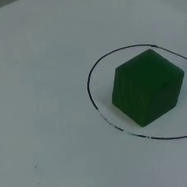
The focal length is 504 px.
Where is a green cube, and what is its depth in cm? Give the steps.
Pixel: (147, 87)
Edges: (124, 113), (167, 59)
Apparent size = sqrt((167 - 124)**2 + (113 - 59)**2) = 69 px
Physical size ~ 6.9 cm
Distance = focal length * physical size / apparent size = 504 * 6.9 / 69 = 50.4 cm
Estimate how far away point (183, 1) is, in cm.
67.9
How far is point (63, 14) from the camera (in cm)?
66.8
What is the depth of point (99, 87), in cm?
57.1
